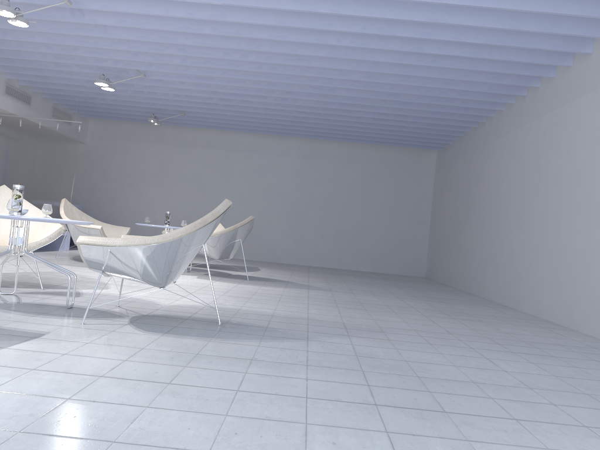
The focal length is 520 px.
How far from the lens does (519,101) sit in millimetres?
6252

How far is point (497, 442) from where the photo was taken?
5.30 feet

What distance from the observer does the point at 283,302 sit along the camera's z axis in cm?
445

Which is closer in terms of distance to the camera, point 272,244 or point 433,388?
point 433,388

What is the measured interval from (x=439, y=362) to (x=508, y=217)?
4.07 meters

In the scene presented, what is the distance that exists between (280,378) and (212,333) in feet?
2.84

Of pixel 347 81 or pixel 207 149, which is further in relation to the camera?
pixel 207 149

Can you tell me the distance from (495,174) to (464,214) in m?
1.31

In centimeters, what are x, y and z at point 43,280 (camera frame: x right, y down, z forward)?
(-214, 46, 434)

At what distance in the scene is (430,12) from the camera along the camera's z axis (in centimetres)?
432

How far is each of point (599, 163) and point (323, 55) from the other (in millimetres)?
2783

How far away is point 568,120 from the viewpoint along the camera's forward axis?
496cm

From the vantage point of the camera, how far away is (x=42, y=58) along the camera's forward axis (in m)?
6.51

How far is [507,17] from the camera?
4.31 meters

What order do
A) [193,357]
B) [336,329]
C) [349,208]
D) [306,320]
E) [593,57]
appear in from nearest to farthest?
1. [193,357]
2. [336,329]
3. [306,320]
4. [593,57]
5. [349,208]

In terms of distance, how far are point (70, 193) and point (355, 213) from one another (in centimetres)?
522

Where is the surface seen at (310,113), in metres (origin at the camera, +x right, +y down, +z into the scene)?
(0.17, -1.75, 8.19)

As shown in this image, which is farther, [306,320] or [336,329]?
[306,320]

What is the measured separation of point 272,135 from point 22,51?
4.89 metres

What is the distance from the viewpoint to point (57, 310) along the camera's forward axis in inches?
121

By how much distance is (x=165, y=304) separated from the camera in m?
3.67

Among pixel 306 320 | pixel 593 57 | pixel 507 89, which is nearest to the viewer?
pixel 306 320

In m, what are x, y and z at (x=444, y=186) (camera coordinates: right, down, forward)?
(2.63, -0.71, 9.46)
